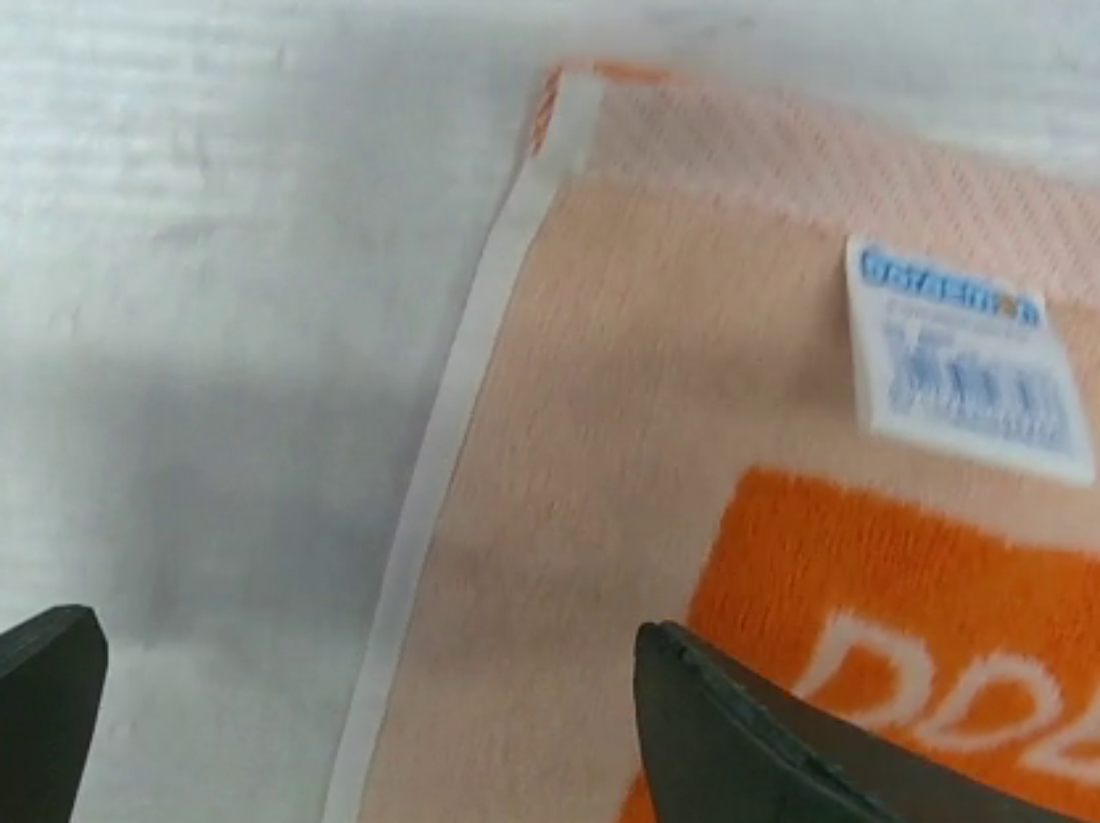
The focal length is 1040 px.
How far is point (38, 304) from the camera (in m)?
0.161
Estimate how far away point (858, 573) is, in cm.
17.8
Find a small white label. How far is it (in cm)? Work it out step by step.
Location: (964, 375)
Edges: (946, 452), (993, 279)
Size in pixels = √((993 - 946)² + (452 - 279)²) = 179 px
Real size ≈ 3.0 cm
Depth = focal length × real size / size in pixels = 1040 × 3.0 / 179 = 17.4 cm
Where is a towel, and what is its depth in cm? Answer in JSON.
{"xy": [647, 449], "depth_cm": 17.3}
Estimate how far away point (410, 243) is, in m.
0.161
